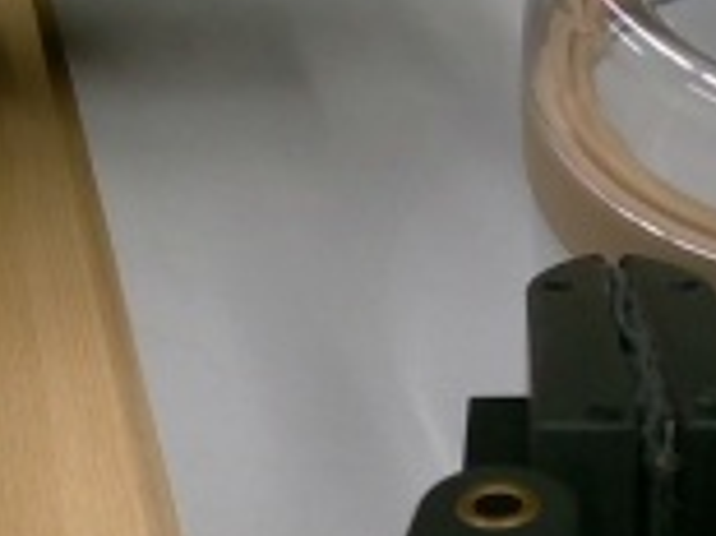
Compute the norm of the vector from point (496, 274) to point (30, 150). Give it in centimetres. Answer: approximately 13.3 cm
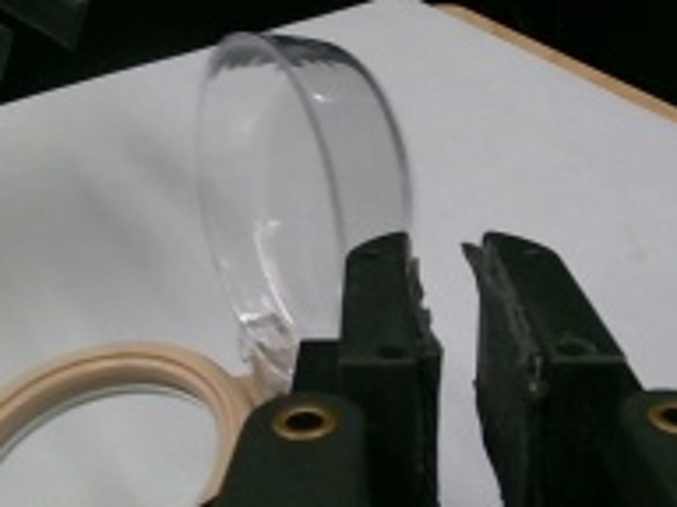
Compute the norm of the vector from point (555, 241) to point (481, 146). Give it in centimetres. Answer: approximately 9.7 cm
